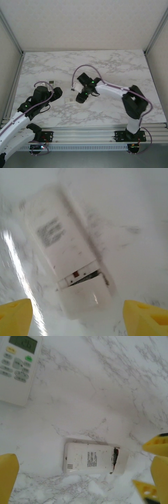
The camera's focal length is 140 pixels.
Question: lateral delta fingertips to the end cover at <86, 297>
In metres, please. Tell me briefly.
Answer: Just about 0.008 m right.

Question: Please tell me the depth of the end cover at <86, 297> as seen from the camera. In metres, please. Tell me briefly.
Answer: Maybe 0.138 m.

